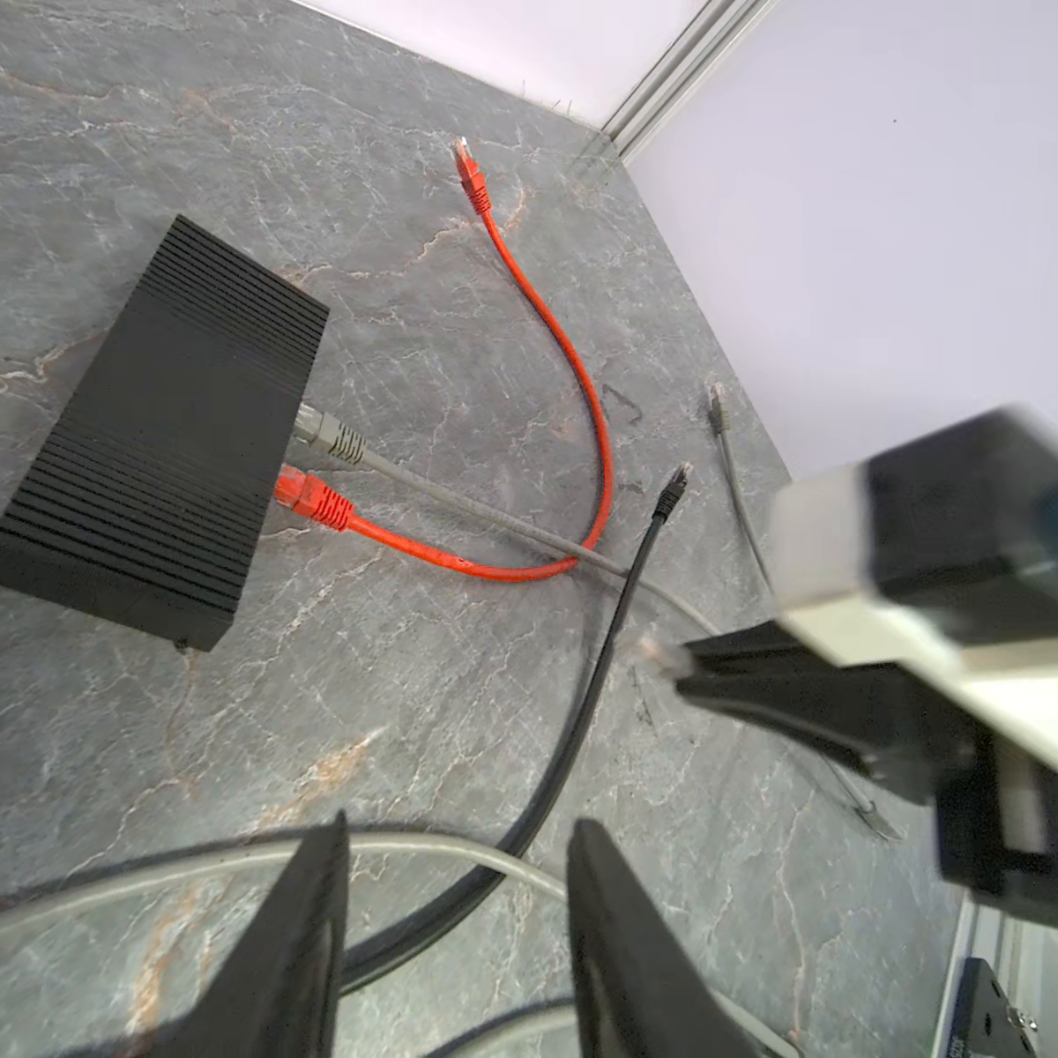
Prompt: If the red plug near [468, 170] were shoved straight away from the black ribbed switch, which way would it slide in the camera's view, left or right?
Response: right

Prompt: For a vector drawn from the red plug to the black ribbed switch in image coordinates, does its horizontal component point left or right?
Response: left

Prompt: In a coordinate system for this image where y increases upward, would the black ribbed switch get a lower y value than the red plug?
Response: yes

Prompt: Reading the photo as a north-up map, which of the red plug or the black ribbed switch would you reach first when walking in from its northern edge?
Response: the red plug

